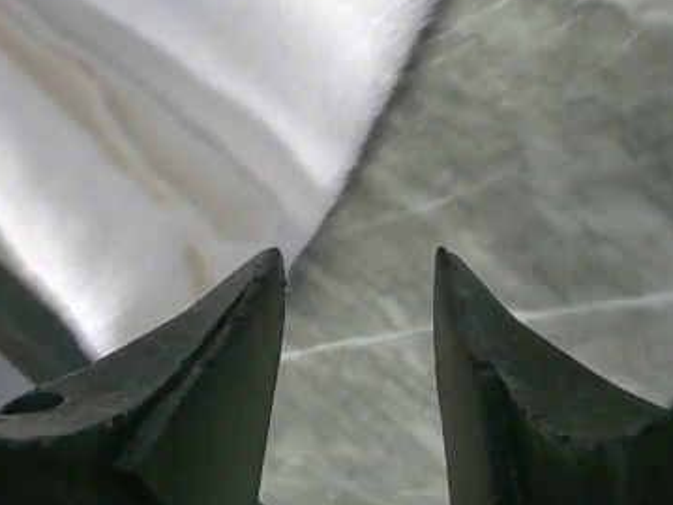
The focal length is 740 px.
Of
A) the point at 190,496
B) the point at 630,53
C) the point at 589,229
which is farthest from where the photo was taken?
the point at 589,229

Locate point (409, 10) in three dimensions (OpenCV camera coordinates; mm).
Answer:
(17, -55, 163)

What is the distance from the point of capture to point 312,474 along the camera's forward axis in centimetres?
35.4

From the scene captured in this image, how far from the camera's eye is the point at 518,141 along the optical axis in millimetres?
169

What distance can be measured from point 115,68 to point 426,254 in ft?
0.373

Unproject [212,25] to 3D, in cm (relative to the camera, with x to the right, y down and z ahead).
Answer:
(-3.5, -6.3, 20.3)

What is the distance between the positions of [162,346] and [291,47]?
115mm

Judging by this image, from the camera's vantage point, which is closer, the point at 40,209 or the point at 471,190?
the point at 471,190

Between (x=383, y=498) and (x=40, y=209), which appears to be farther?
(x=383, y=498)

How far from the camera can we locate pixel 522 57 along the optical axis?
6.07 inches

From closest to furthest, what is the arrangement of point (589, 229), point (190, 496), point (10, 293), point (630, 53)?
point (190, 496)
point (630, 53)
point (589, 229)
point (10, 293)

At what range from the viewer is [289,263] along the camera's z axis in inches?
9.83

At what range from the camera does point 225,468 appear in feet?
0.340

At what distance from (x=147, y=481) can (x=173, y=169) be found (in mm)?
169

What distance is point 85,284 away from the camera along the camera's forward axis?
8.30 inches

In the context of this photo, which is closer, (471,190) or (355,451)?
(471,190)

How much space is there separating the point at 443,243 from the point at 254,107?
0.067 meters

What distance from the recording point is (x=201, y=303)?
0.117 m

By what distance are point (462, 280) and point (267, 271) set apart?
3.5cm

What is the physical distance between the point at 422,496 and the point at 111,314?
6.23 inches

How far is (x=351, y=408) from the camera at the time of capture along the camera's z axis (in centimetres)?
29.5

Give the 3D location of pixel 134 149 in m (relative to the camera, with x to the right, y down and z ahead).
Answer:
(-0.062, -0.032, 0.230)

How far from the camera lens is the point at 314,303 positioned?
0.861 feet
